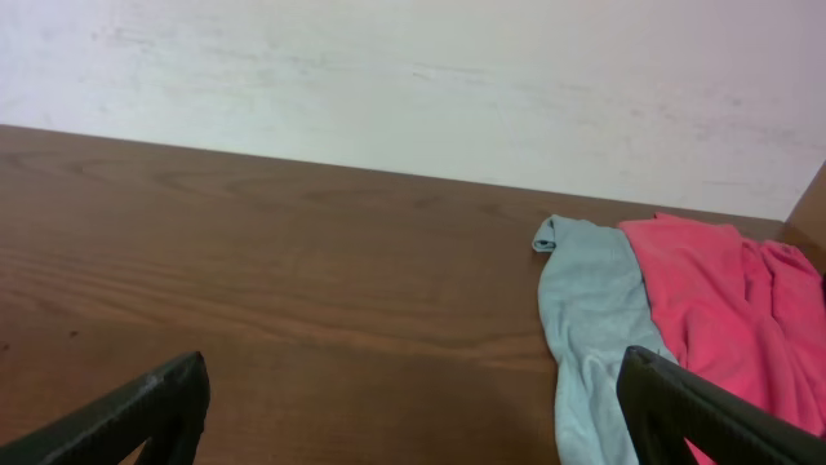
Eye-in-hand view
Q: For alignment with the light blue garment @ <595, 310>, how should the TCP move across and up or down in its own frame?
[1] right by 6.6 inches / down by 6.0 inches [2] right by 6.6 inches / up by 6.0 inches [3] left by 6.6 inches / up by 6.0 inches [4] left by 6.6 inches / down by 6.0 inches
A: 1
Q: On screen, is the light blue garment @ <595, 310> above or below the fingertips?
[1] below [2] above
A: 2
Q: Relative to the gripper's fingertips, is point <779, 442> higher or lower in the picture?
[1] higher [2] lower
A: 2
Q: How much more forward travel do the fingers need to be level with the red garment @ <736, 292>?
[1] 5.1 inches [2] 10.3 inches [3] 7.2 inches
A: 2
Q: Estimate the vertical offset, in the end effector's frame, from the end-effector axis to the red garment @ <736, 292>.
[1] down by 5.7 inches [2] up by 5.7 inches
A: 1
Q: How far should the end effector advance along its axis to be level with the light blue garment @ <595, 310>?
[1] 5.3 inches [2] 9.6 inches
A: 2
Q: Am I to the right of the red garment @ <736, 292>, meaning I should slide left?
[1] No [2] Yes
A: 1
